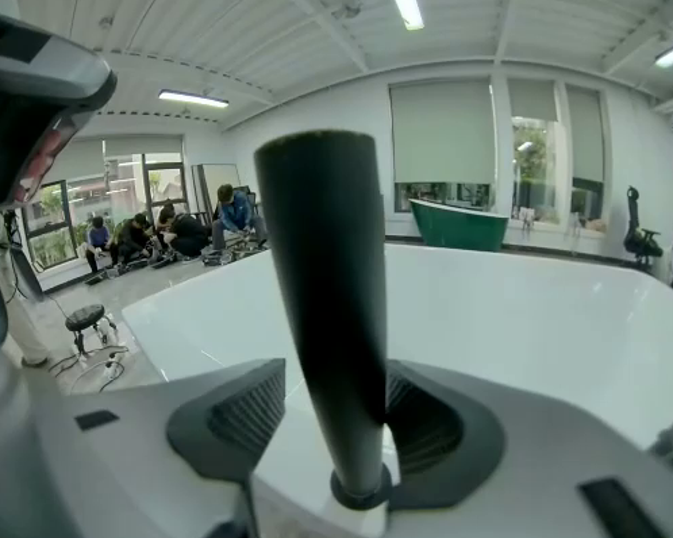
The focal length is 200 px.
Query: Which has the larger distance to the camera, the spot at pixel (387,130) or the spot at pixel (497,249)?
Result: Ranking the spot at pixel (387,130) and the spot at pixel (497,249) by depth, the farther comes out as the spot at pixel (387,130).
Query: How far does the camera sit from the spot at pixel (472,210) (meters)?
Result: In this image, the depth of the spot at pixel (472,210) is roughly 2.61 m.
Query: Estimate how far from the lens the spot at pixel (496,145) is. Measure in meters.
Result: From where the picture was taken, the spot at pixel (496,145) is about 2.06 m away.
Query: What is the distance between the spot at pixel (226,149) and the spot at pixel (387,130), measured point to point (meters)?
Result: Going straight from the spot at pixel (226,149) to the spot at pixel (387,130) covers 3.65 m.
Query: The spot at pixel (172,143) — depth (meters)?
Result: From where the picture was taken, the spot at pixel (172,143) is about 3.10 m away.
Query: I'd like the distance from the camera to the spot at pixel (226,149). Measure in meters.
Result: Measured from the camera, the spot at pixel (226,149) is 3.95 m away.
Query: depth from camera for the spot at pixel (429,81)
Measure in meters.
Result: Relative to the camera, the spot at pixel (429,81) sits at a depth of 2.12 m.
